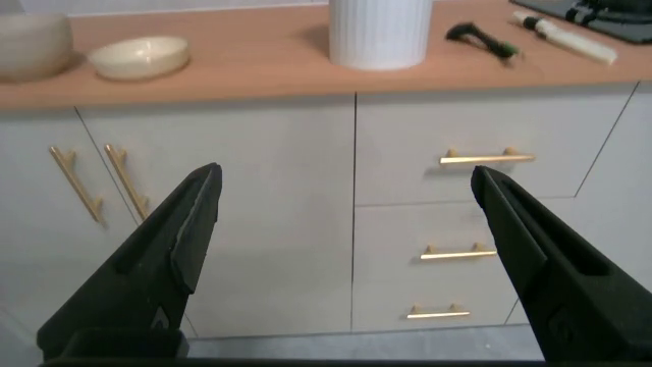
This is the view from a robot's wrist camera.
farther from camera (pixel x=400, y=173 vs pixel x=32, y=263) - Pixel x=32, y=263.
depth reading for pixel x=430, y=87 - 41.4 centimetres.
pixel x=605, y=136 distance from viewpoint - 49.0 centimetres.
